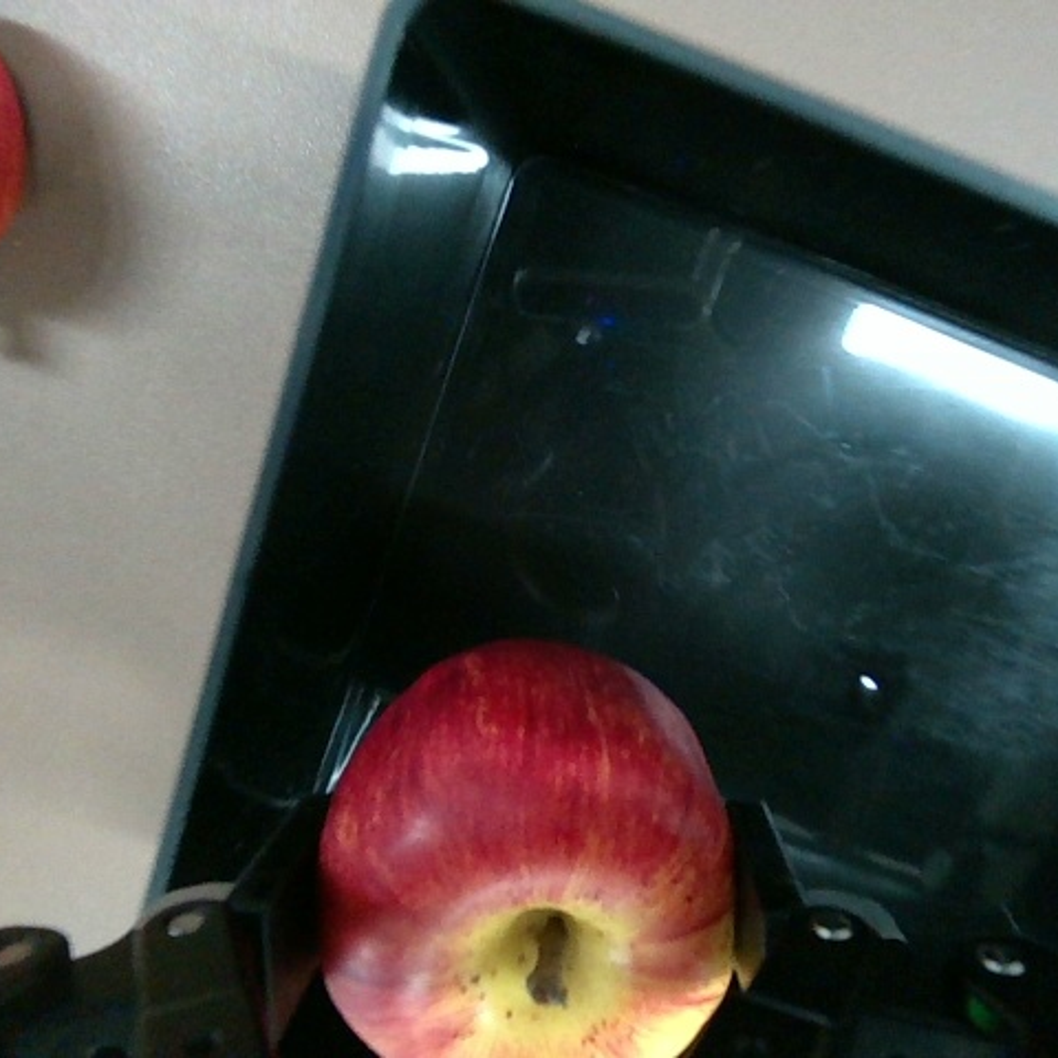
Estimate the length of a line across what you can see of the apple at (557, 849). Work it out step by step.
Real size ≈ 6.4 cm
Edge pixels: (320, 849), (735, 849)
Size in the image = 735 − 320 = 415 px
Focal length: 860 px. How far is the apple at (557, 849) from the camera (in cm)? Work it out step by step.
Distance = focal length × real size / size in the image = 860 × 6.4 / 415 = 13.3 cm
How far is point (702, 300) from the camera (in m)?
0.232
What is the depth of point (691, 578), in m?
0.254
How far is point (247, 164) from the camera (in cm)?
22.8
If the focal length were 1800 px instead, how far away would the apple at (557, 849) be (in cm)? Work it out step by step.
Distance = focal length × real size / size in the image = 1800 × 6.4 / 415 = 27.8 cm
